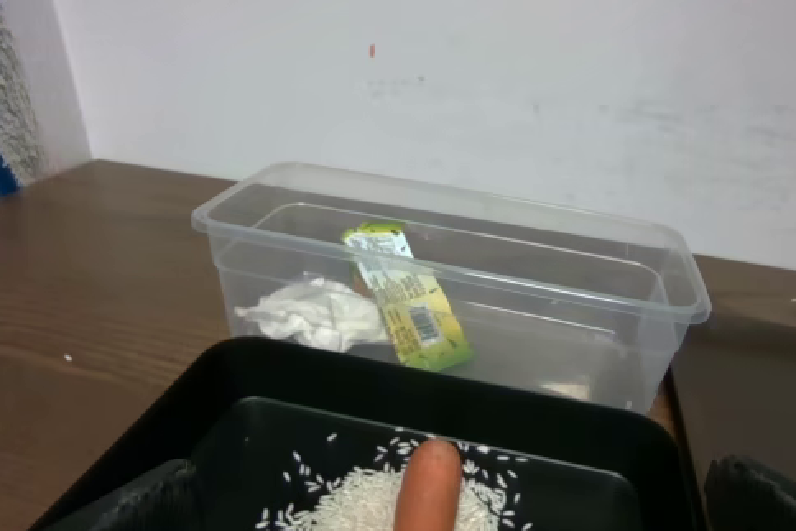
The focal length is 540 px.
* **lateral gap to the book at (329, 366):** Not in this picture.
